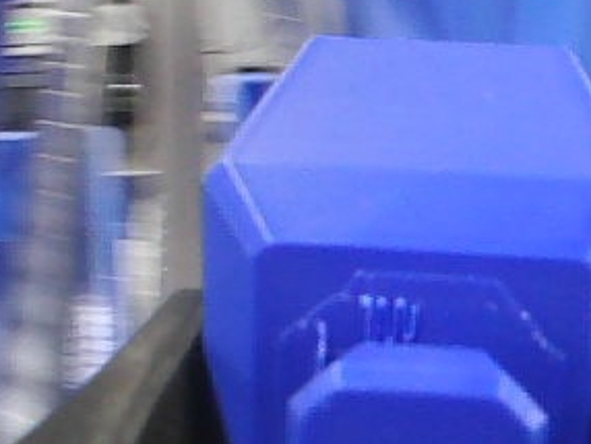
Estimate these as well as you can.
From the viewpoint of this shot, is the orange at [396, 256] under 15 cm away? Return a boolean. I can't spot any orange.
